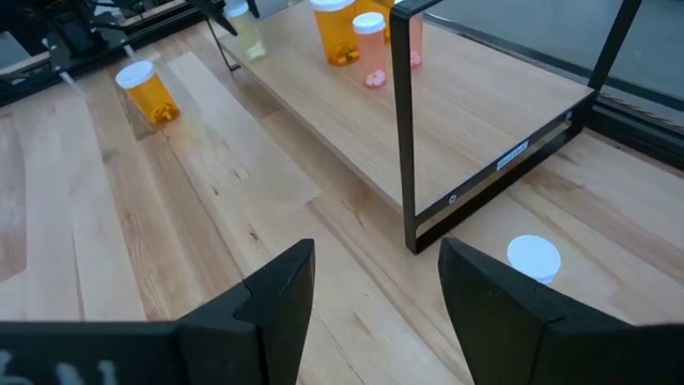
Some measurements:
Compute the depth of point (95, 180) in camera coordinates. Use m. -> Around 0.395 m.
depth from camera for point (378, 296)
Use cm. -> Around 25.0 cm.
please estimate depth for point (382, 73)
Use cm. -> Around 33.0 cm.
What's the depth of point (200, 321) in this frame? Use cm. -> Around 5.8 cm.
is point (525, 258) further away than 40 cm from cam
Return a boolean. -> False
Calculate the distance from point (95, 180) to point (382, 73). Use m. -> Around 0.343 m.
